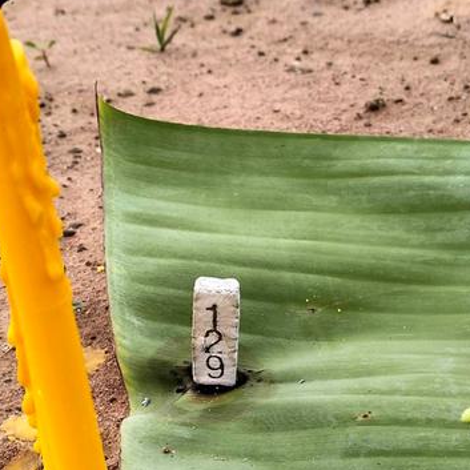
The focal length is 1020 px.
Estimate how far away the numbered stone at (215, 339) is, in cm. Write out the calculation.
Edges: (217, 277), (213, 388)
True span ≈ 2.5 cm
Apparent span = √((217 − 213)² + (388 − 277)²) = 111 px
Depth = focal length × true span / apparent span = 1020 × 2.5 / 111 = 23.0 cm
